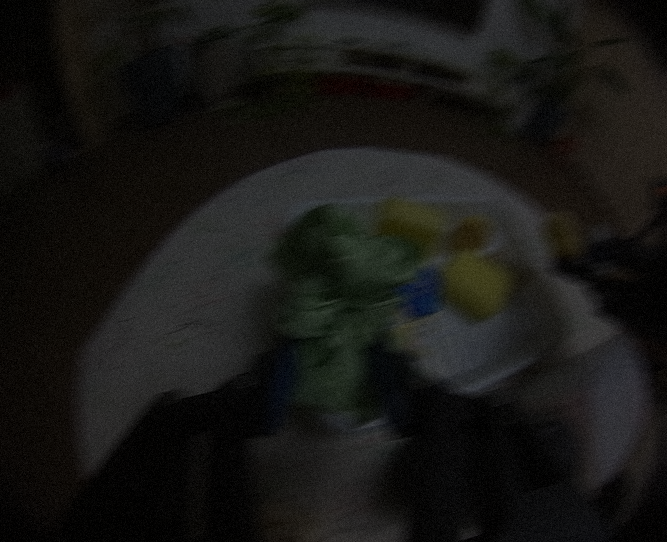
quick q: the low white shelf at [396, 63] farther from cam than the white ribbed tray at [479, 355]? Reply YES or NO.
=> YES
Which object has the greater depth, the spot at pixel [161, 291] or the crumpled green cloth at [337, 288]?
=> spot at pixel [161, 291]
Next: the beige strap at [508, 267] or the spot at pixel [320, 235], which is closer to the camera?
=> spot at pixel [320, 235]
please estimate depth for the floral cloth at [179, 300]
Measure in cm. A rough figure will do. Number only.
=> 20
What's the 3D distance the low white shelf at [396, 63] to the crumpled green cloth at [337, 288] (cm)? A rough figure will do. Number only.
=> 202
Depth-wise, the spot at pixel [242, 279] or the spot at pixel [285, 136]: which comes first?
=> spot at pixel [242, 279]
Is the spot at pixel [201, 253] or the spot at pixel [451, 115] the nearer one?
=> spot at pixel [201, 253]
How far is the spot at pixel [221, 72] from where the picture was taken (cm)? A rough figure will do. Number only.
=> 108
